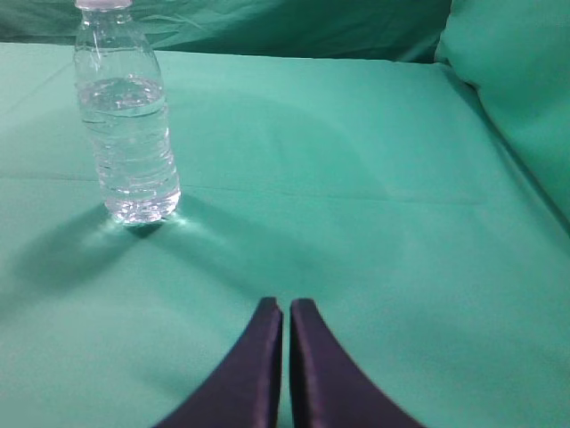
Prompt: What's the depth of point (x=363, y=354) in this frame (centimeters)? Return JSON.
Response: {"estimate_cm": 26.3}

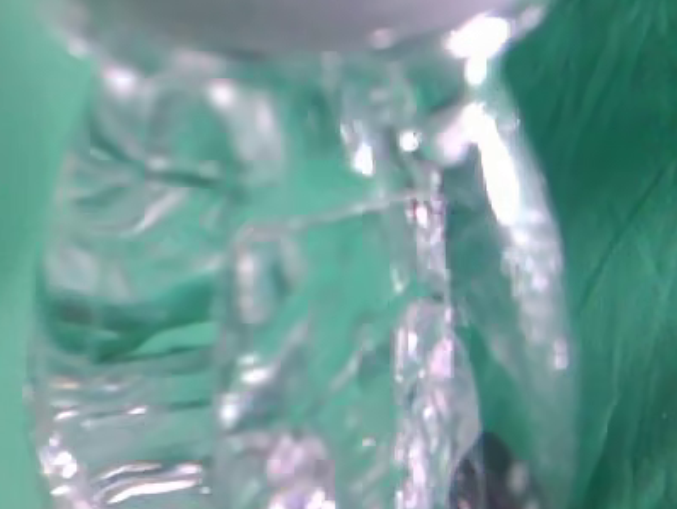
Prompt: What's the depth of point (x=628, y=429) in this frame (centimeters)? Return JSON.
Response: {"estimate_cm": 38.6}

